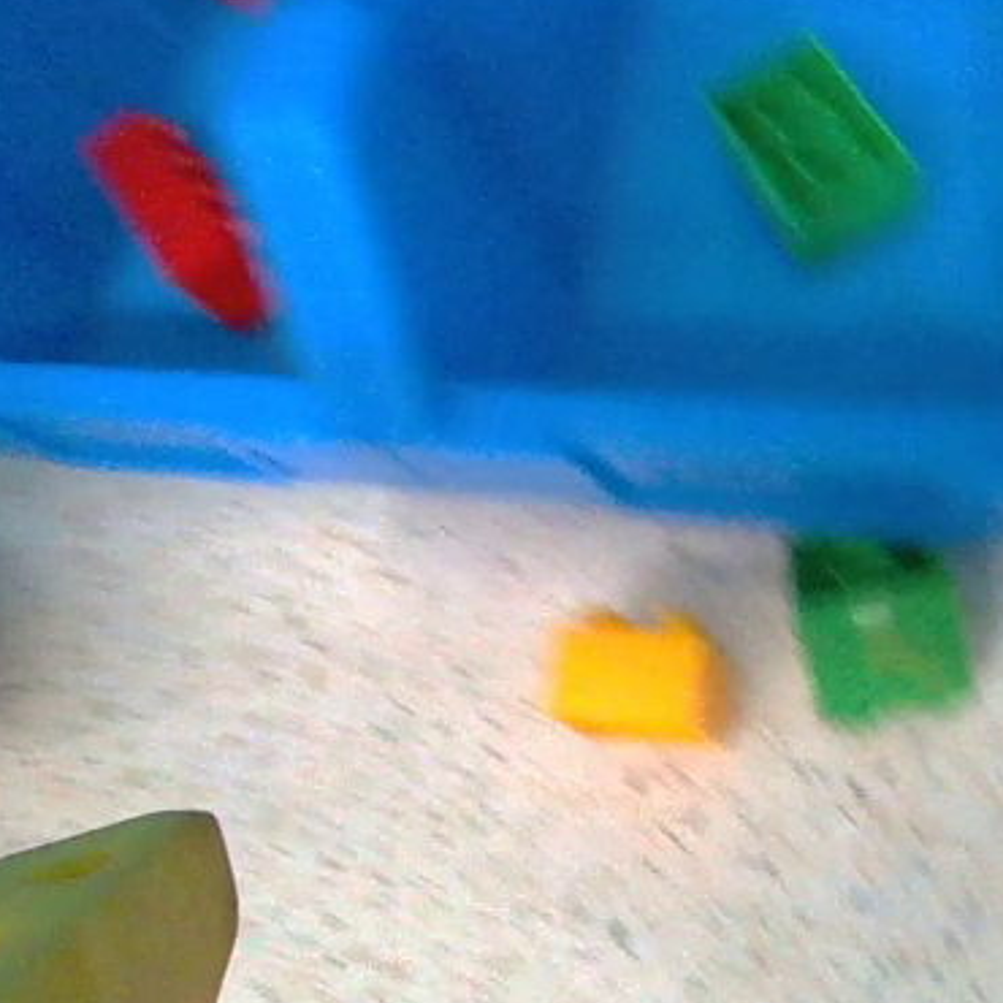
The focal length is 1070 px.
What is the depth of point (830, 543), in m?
0.225
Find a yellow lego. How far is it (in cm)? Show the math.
Position in the image: (649, 684)
Edges: (637, 624), (637, 738)
Size in the image = 738 - 624 = 114 px
True size ~ 2.3 cm
Depth = focal length * true size / size in the image = 1070 * 2.3 / 114 = 21.6 cm
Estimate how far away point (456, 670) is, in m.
0.254
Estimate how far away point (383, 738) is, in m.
0.253
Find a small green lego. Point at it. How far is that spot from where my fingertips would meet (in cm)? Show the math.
Where the fingertips would meet: at (659, 866), depth ~ 9.3 cm
Small green lego: at (817, 150), depth ~ 25.2 cm
Forward = object depth - fingertip depth = 25.2 - 9.3 = 15.9 cm
Right of the fingertips ~ 4.0 cm
Down from the fingertips ~ -11.1 cm
Straight-line distance = sqrt(forward**2 + right**2 + down**2) = sqrt(15.9**2 + 4.0**2 + (-11.1)**2) = 19.8 cm
